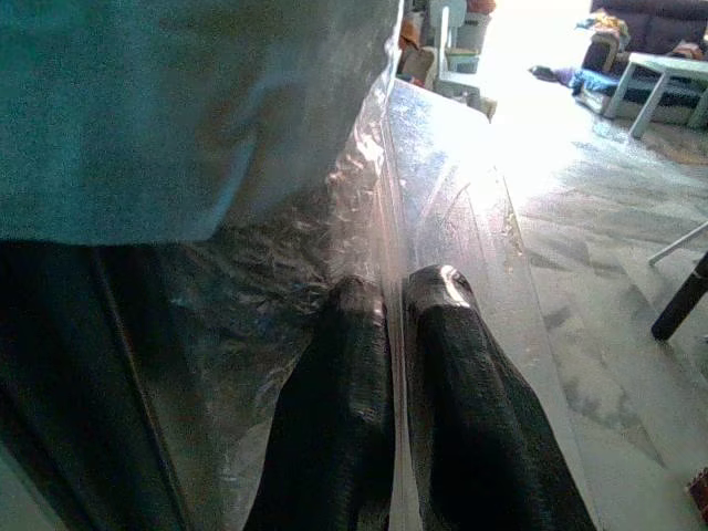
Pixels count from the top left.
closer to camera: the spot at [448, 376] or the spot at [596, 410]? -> spot at [448, 376]
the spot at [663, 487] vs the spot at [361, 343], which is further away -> spot at [663, 487]
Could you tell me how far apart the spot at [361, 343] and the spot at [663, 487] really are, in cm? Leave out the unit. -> 103
